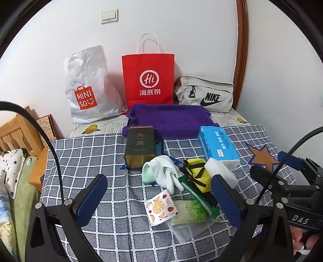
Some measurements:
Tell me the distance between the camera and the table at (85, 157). About 35 centimeters.
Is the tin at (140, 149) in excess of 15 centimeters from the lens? Yes.
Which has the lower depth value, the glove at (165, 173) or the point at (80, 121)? The glove at (165, 173).
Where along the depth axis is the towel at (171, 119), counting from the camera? About 53 centimeters.
